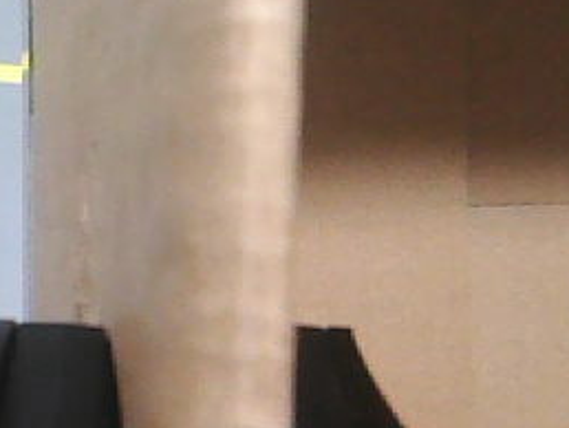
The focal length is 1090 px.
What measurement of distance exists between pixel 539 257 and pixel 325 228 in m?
0.067

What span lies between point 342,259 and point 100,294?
0.227 meters

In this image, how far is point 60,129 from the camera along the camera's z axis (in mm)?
174

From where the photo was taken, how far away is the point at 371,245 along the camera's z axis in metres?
0.351

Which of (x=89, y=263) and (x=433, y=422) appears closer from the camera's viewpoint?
(x=89, y=263)

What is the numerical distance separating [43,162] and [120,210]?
0.091 metres

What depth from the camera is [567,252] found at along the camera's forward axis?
14.24 inches

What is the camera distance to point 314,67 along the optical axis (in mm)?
351

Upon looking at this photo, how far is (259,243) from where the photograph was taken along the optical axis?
9.0 cm

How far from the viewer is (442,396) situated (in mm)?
355

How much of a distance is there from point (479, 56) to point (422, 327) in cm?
8.9

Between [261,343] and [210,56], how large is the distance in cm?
2.5

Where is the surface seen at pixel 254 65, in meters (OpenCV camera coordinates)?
(-0.002, -0.012, 0.091)

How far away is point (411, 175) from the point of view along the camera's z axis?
35.1 cm

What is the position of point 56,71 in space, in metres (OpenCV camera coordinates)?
(-0.037, -0.024, 0.177)

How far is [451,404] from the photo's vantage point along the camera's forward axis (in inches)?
14.04

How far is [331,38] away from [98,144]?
218 mm

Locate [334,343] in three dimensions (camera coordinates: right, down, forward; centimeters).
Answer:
(0.5, 1.2, 10.8)

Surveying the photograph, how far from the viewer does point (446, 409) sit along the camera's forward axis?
356 mm
